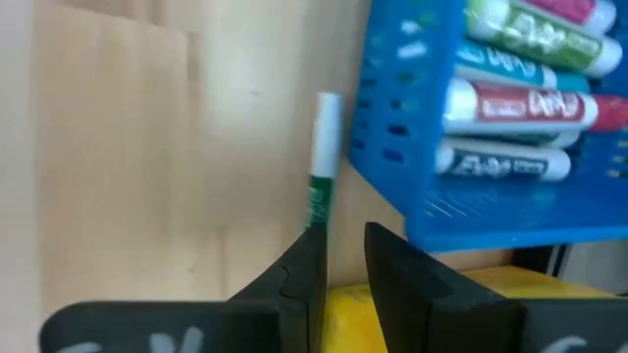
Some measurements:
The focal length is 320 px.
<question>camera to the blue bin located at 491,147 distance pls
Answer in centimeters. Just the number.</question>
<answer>13.4</answer>
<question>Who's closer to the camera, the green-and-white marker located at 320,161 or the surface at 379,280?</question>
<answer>surface at 379,280</answer>
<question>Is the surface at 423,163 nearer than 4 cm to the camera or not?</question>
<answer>No.</answer>
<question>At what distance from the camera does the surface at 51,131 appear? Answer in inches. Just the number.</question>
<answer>3.5</answer>
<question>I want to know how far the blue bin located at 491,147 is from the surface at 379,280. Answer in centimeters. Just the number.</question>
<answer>8.4</answer>
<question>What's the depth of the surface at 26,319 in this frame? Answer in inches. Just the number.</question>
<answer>3.8</answer>
